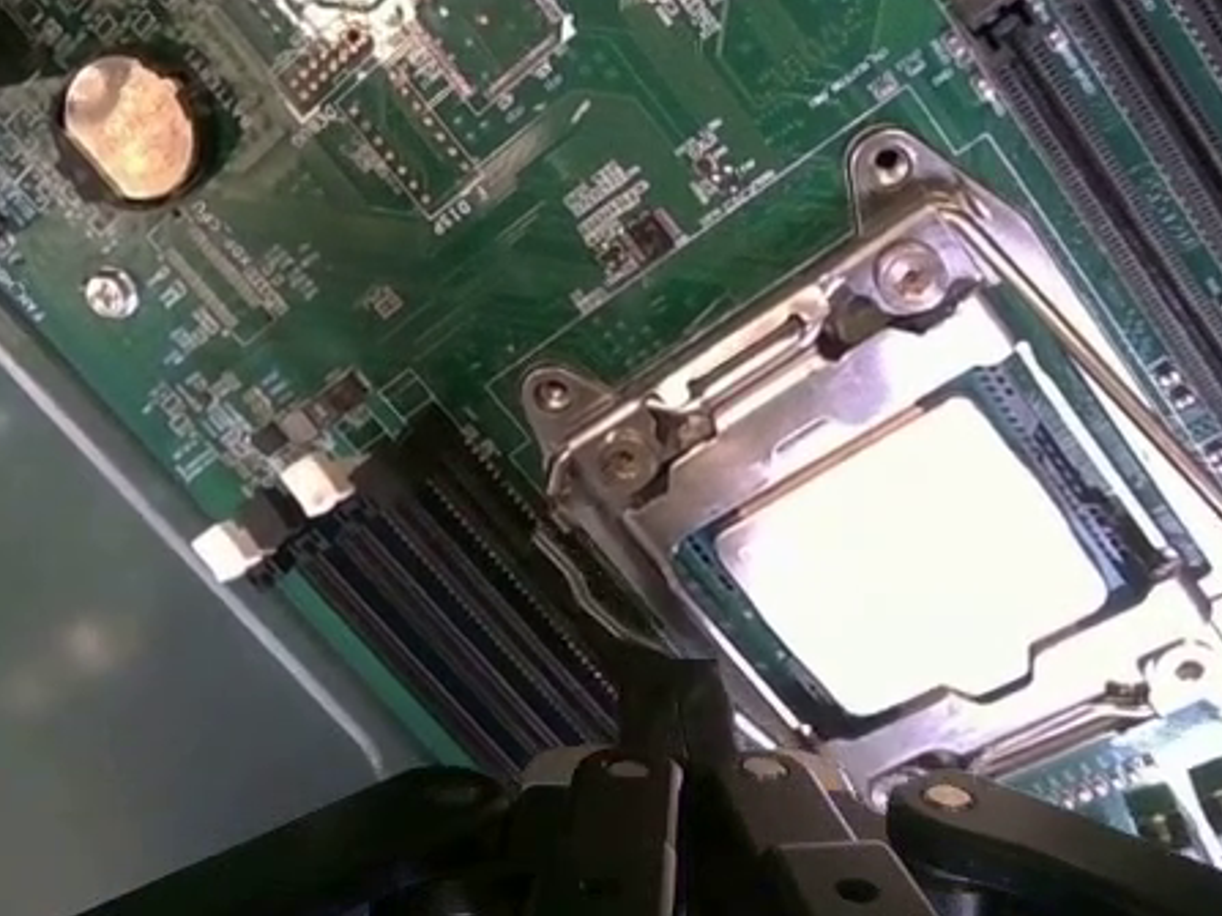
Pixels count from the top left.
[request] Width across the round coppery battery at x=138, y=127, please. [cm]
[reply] approximately 2.0 cm
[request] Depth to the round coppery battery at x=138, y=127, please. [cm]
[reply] approximately 14.7 cm
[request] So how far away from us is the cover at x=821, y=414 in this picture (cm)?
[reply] approximately 14.2 cm
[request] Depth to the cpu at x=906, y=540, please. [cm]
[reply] approximately 14.6 cm
